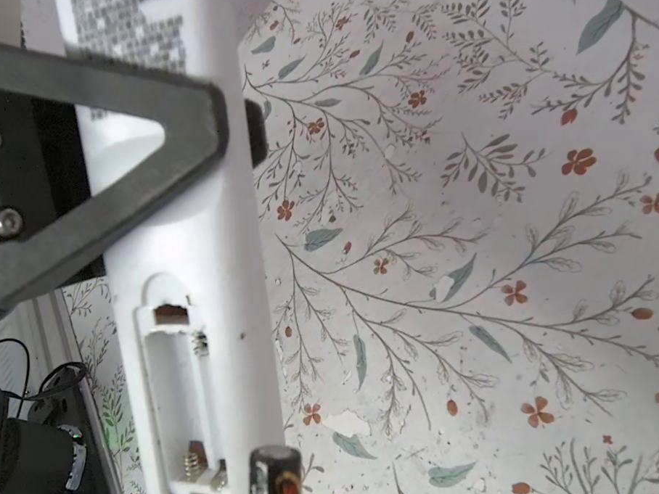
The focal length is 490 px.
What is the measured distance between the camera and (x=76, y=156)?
143 millimetres

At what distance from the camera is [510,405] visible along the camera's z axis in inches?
10.04

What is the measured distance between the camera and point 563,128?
31.4cm

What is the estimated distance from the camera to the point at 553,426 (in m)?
0.241

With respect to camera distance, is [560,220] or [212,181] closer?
[212,181]

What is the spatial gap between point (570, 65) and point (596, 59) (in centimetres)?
1.4

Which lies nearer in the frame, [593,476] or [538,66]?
[593,476]

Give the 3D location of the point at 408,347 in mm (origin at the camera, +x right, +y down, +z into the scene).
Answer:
(46, 59, 297)

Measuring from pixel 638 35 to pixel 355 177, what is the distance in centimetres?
18.2

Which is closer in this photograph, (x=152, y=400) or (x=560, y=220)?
(x=152, y=400)

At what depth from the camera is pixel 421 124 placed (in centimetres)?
37.1

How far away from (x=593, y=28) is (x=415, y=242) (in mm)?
160

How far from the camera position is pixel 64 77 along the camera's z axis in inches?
4.68

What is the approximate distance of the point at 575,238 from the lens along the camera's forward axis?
0.279m

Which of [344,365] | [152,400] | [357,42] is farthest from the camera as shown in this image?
[357,42]

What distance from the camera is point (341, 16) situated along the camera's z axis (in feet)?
1.577

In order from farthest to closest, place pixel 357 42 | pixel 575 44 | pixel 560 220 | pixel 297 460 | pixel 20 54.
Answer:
pixel 357 42
pixel 575 44
pixel 560 220
pixel 20 54
pixel 297 460

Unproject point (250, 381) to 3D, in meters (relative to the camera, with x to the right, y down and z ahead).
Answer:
(-0.023, 0.036, 0.133)

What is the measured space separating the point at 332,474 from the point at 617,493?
143 mm

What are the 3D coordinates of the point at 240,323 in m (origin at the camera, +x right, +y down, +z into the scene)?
(-0.025, 0.020, 0.130)

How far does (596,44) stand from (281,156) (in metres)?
0.235

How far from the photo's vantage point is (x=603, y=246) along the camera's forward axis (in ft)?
0.888

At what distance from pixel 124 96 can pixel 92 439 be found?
1.244 feet
